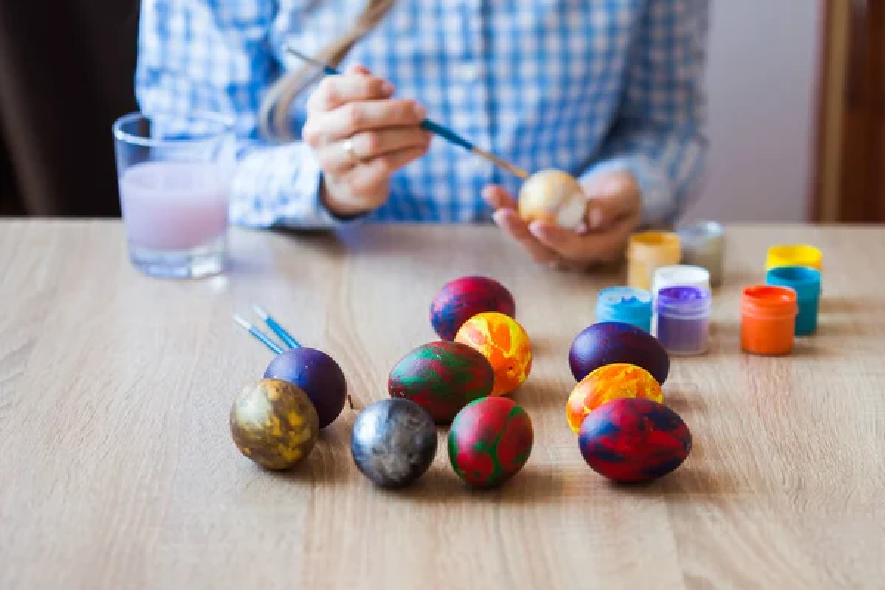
Q: Give the depth of the orange egg at [609, 390] relative to the camera.
A: approximately 0.943 m
Q: How wide is the drinking glass, for grasping purposes?
A: approximately 0.069 m
Q: how long is the purple egg at [617, 350]
A: approximately 0.052 m
Q: What's the real length of the drinking glass, longest dimension?
A: approximately 0.103 m
Q: Estimate the distance between the camera and the drinking glass.
A: approximately 1.178 m
Q: Do you know how wide the painted easter egg at [634, 440] is?
A: approximately 0.040 m
Q: I'm curious how wide the bronze marbled egg at [273, 424] is.
A: approximately 0.042 m
